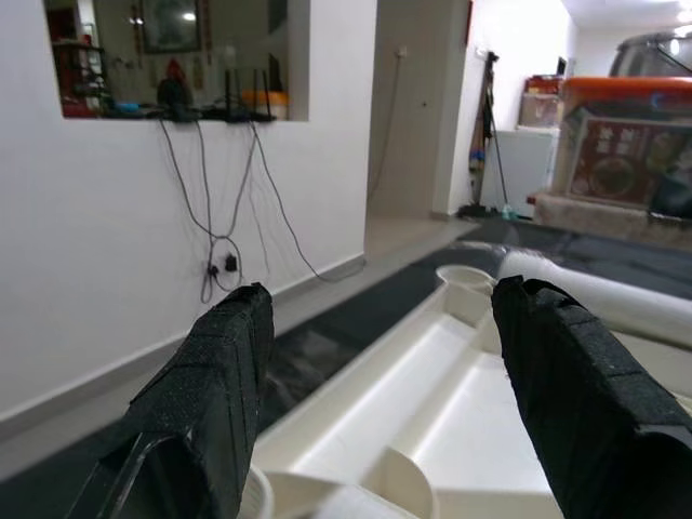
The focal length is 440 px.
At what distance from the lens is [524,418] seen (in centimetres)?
8.8

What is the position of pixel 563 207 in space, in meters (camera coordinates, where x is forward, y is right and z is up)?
(1.014, 0.504, 0.117)

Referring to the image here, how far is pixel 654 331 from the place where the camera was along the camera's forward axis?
0.303m

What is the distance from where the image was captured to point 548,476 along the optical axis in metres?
0.080

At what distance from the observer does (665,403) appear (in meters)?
0.060

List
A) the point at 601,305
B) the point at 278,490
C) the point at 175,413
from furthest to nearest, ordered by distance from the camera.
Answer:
the point at 601,305, the point at 278,490, the point at 175,413

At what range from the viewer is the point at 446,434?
244mm

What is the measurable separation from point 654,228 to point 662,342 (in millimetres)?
765

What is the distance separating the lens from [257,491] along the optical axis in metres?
0.176

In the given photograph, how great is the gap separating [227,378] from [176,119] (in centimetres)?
133.9

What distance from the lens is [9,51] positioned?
89.2 cm

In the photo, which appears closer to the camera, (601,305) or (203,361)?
(203,361)

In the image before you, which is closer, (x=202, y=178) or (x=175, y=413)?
(x=175, y=413)

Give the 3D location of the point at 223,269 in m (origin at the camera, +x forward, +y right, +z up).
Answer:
(1.534, -0.434, -0.044)

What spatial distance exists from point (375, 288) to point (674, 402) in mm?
405

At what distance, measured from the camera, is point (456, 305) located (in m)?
0.390

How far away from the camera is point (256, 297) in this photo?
96mm

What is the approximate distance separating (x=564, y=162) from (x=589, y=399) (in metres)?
1.110

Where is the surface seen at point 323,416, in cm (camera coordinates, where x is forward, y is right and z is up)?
(23.5, -1.2, -8.6)

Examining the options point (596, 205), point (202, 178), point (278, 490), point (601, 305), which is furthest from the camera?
point (202, 178)

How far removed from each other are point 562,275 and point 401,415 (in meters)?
0.187

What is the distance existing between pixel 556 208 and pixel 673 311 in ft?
2.574

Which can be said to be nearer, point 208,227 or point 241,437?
point 241,437
